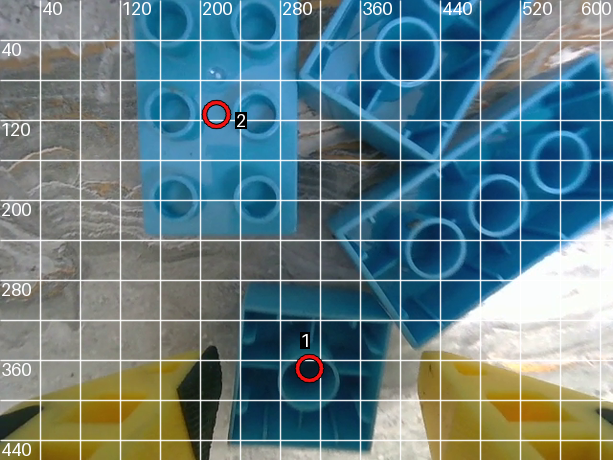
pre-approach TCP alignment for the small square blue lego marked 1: 0.1 inches left and 0.2 inches up.
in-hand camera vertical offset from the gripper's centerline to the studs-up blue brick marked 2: 2.4 inches up.
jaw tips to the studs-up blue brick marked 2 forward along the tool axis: 0.3 inches.
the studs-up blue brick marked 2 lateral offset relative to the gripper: 0.8 inches left.
